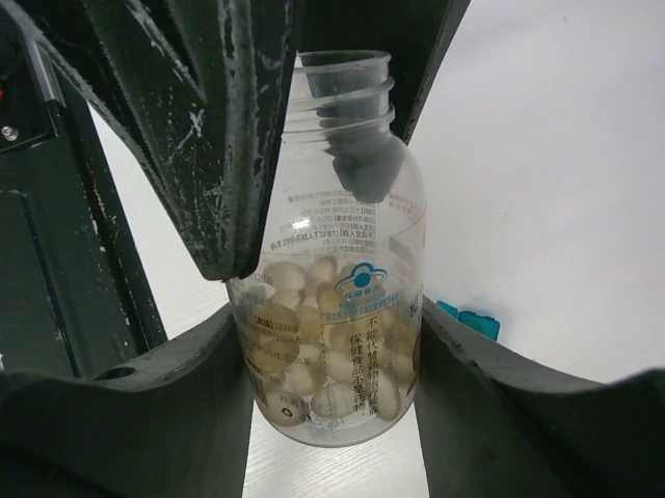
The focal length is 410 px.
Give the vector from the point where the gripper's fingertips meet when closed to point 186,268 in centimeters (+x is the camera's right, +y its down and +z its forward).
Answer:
(-14.7, -0.1, 24.9)

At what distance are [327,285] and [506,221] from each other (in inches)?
14.46

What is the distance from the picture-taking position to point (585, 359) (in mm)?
385

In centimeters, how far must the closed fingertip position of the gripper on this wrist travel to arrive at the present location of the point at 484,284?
28.7

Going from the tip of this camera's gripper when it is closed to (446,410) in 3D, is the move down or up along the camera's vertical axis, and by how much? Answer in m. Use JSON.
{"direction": "down", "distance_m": 0.020}

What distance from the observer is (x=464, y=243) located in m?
0.404

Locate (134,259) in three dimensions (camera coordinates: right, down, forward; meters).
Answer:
(-0.203, 0.008, 0.405)

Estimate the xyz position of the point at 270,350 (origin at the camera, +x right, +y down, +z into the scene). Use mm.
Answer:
(-16, 23, 95)

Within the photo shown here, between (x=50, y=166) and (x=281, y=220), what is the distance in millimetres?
441

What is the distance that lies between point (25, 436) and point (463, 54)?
493mm

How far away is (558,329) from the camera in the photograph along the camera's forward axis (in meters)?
0.390

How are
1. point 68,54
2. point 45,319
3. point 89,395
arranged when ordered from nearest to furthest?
point 89,395
point 68,54
point 45,319

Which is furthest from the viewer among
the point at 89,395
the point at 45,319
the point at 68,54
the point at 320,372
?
the point at 45,319

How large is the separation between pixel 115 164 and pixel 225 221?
1.344 feet

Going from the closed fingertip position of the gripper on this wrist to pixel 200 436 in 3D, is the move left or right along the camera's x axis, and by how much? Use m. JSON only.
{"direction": "left", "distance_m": 0.026}

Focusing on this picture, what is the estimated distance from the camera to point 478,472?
7.5 cm

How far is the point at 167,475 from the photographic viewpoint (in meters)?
0.071

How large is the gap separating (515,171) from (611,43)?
7.49 inches

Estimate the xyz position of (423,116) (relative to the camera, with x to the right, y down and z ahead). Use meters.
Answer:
(0.091, -0.142, 0.427)

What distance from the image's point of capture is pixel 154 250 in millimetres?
401

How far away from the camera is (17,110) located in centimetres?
41.5

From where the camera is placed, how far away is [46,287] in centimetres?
38.9

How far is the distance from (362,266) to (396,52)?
2.03 inches

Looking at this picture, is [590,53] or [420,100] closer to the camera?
[420,100]

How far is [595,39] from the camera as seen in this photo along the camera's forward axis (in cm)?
44.4

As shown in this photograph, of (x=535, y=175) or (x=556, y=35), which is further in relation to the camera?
(x=556, y=35)

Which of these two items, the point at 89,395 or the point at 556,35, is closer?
the point at 89,395
